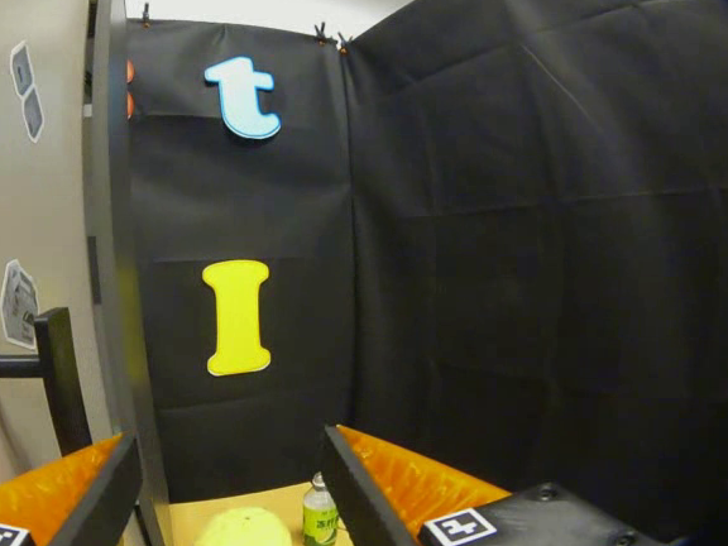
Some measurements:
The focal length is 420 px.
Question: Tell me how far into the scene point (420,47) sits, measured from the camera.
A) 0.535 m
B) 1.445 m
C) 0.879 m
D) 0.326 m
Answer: C) 0.879 m

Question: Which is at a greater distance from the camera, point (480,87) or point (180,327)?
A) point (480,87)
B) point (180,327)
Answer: B) point (180,327)

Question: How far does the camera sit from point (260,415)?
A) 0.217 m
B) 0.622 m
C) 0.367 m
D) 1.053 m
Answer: D) 1.053 m

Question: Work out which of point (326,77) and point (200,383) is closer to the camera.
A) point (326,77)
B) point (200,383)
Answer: B) point (200,383)

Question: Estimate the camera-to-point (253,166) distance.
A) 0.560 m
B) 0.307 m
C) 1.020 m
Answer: C) 1.020 m

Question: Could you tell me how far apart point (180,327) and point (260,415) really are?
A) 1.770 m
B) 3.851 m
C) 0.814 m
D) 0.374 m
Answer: D) 0.374 m

